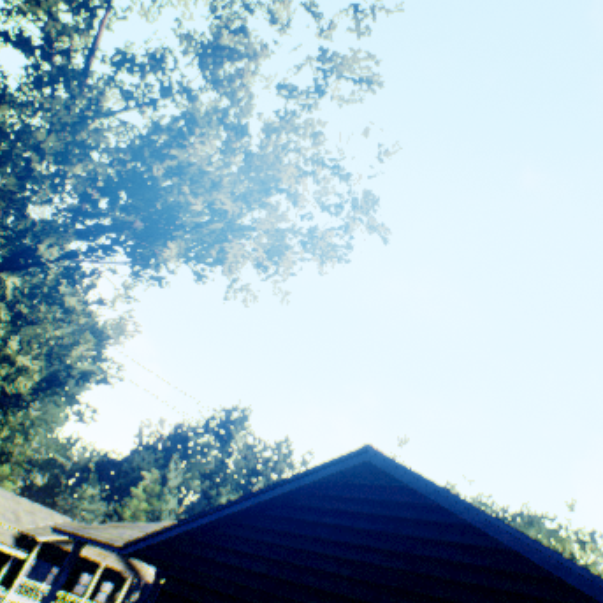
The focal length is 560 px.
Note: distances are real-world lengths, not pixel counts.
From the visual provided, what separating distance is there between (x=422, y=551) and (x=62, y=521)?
52.6m

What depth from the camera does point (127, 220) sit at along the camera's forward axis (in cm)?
1956

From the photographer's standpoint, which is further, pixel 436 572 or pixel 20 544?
pixel 20 544

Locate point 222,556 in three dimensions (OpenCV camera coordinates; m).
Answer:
(-1.34, 4.66, 11.16)

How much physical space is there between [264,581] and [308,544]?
1010 millimetres

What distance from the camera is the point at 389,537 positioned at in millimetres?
8511

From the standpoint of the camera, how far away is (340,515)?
9.50m

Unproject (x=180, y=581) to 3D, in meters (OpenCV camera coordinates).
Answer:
(-2.19, 5.28, 11.69)

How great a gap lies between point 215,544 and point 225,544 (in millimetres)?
343

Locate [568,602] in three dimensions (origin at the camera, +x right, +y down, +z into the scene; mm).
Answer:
(2986, 3297, 6166)

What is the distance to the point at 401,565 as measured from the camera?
8080 mm

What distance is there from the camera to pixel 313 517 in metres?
9.93

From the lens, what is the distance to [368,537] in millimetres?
8811

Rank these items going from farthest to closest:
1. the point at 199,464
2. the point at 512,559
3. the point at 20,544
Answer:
the point at 199,464, the point at 20,544, the point at 512,559

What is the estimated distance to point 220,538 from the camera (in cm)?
1152

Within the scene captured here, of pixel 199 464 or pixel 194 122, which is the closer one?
pixel 194 122

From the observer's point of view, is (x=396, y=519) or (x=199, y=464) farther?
(x=199, y=464)

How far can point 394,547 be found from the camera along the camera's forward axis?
27.4ft

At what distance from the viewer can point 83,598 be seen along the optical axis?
149 ft

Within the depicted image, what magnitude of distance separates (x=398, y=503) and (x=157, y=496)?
240 ft

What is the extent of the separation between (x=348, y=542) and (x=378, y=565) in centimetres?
77

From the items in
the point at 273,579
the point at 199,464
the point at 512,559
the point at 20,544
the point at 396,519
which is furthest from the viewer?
the point at 199,464

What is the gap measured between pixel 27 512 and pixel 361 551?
49.3 m
